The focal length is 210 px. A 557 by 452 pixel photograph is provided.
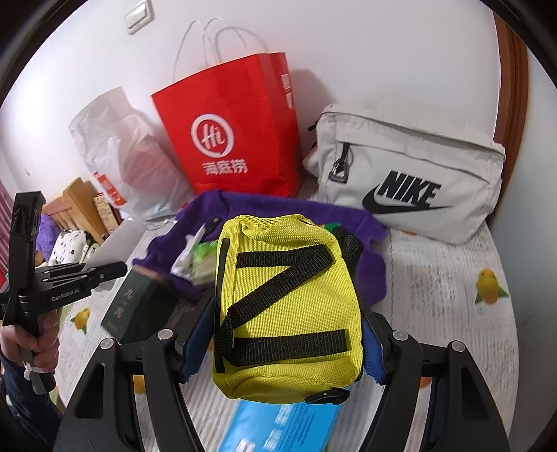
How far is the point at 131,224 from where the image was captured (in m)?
0.473

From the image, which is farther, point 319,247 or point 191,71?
point 191,71

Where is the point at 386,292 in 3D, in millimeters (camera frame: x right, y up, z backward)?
(135, -74, -251)

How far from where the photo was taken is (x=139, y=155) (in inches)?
13.66

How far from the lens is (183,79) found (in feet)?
0.816

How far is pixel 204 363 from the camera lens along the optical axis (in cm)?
22.7

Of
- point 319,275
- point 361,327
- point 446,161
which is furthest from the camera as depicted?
point 446,161

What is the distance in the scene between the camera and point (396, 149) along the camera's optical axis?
253mm

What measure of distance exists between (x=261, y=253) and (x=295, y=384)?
0.069 m

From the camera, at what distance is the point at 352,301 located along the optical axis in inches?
3.75

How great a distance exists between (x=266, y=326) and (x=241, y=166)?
0.319 m

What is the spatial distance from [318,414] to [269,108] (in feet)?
1.193

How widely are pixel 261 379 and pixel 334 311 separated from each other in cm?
4.5

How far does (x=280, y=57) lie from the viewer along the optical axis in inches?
10.11

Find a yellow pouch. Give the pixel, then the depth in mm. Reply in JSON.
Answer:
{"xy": [285, 302], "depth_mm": 96}

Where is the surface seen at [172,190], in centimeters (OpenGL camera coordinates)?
(-24.6, 10.2, -42.6)

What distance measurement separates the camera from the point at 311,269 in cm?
10.8

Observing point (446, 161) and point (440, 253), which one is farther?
point (440, 253)
